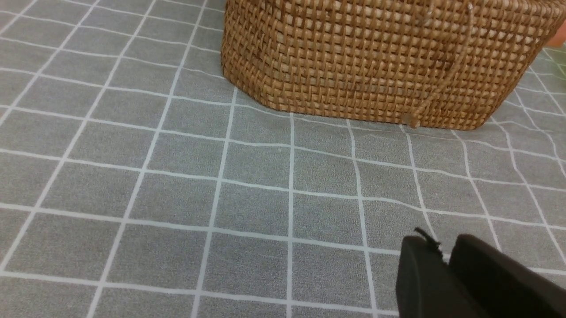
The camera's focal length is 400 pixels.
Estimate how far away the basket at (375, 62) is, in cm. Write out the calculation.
Actual size: about 25.0 cm
Edges: (221, 65), (529, 65)
Apparent size = 529 - 221 = 308 px
Distance from the camera = focal length * actual size / apparent size = 400 * 25.0 / 308 = 32.5 cm
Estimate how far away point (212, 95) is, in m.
0.33
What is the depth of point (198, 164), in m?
0.28
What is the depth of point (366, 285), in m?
0.24
